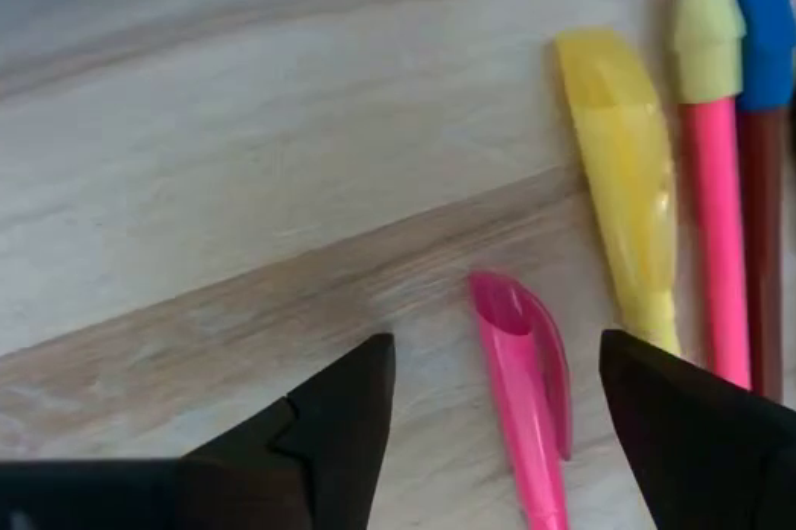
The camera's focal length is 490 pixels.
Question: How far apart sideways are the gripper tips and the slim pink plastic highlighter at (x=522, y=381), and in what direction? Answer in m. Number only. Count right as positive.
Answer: 0.006

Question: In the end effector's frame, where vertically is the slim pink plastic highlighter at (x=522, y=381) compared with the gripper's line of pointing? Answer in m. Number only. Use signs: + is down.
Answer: 0.004

